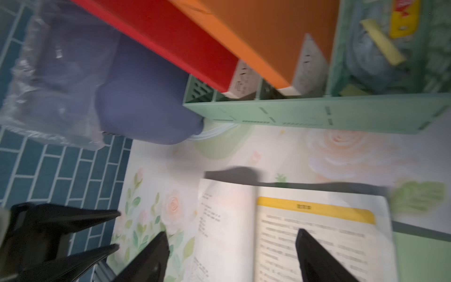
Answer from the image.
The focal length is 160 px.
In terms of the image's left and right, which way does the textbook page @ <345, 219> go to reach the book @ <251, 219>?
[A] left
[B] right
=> A
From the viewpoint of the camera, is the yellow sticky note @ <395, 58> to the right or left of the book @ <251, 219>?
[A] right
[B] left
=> A
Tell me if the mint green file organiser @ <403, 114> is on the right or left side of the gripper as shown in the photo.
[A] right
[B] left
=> A
